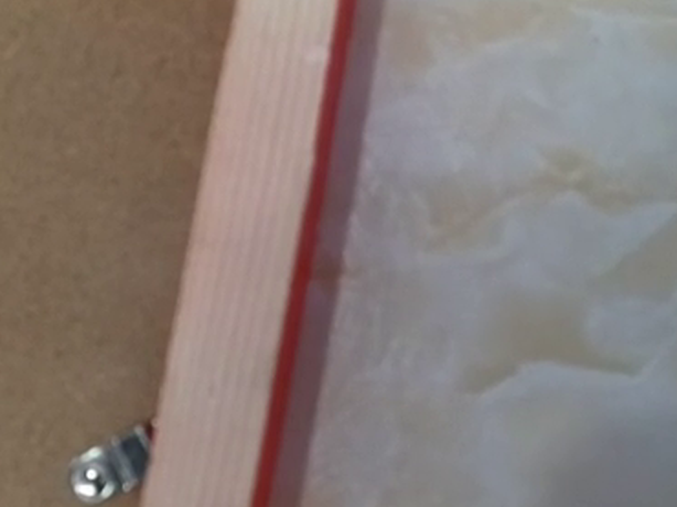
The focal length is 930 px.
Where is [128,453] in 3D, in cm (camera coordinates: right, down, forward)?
(-3.2, 3.1, 13.9)

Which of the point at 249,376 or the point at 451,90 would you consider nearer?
the point at 249,376

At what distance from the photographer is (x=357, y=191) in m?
0.15

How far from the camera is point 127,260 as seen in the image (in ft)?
0.48

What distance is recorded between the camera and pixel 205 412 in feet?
0.43

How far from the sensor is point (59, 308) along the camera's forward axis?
0.476 feet

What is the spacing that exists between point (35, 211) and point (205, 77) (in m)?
0.04

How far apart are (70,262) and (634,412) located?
93 mm

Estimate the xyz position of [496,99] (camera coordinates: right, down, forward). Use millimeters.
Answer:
(26, -26, 155)

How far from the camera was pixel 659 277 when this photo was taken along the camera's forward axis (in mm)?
148

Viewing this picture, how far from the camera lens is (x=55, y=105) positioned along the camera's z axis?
151mm

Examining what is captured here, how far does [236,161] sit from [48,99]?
0.04 meters

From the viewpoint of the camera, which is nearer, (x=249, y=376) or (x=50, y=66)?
(x=249, y=376)

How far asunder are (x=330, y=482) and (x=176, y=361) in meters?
0.03

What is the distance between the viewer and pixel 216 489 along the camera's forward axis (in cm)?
12.9

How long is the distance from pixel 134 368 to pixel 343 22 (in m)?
0.06

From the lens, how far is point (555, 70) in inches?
6.09

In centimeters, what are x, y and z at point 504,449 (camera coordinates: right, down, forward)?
(2.6, 3.1, 14.5)

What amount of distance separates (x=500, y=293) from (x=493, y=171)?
0.066ft

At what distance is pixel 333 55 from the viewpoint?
0.14 metres
